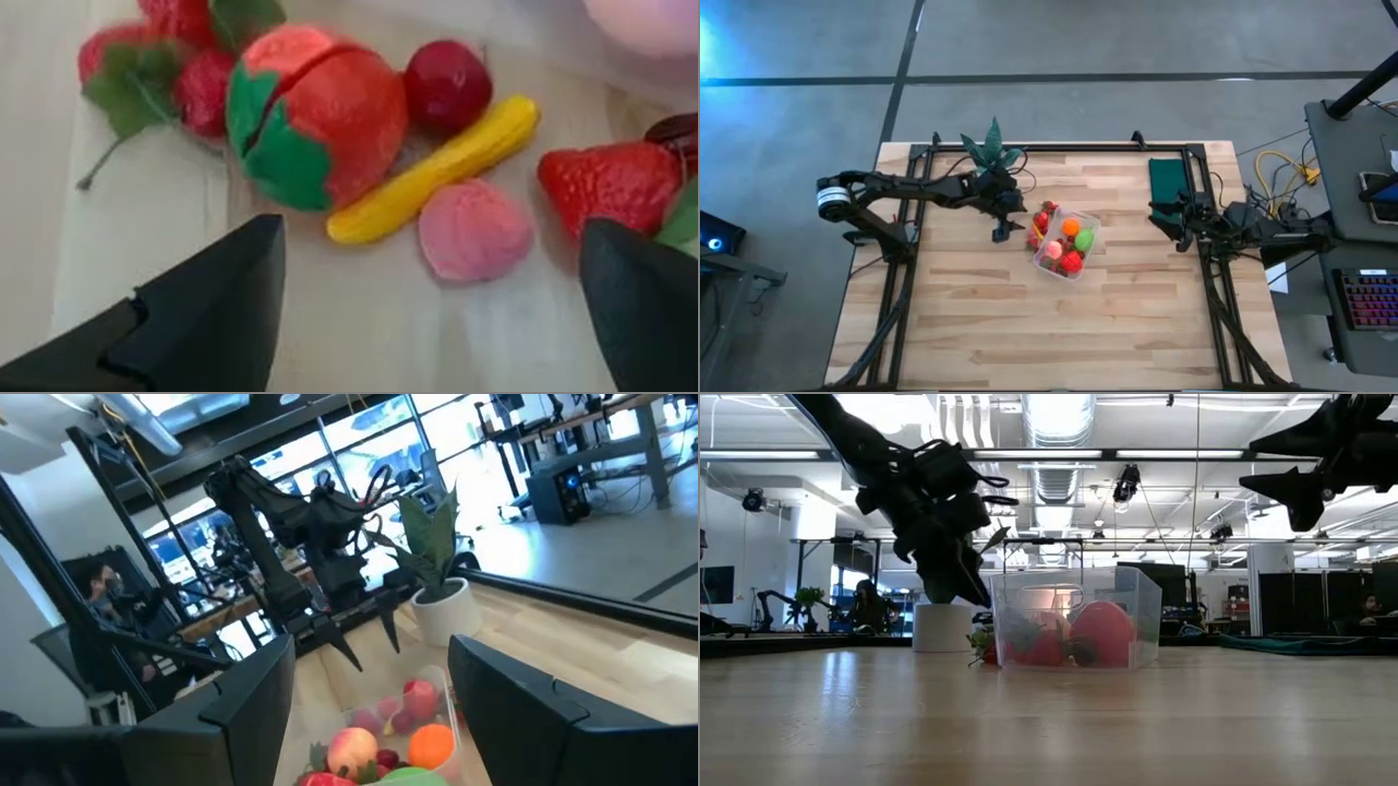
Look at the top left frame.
To be level with the loose produce at (329,123), the gripper must still advance 4.2 cm.
Centering the tool tip on the loose produce at (329,123) calls for a sideways translation of 2.1 cm to the left.
